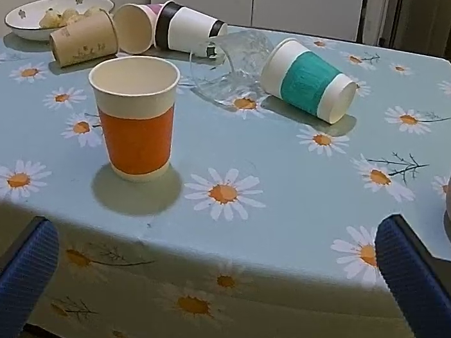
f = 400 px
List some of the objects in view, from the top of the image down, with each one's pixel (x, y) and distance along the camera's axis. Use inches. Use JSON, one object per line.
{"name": "pink and white paper cup", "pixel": [135, 24], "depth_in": 21.8}
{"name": "pink and white paper cup", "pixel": [178, 27], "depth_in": 21.4}
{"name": "brown paper cup", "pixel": [94, 36], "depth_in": 20.4}
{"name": "teal and white paper cup", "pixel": [292, 72], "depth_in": 16.5}
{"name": "clear plastic cup", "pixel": [234, 72], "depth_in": 19.8}
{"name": "orange and white paper cup", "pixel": [135, 96], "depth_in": 11.0}

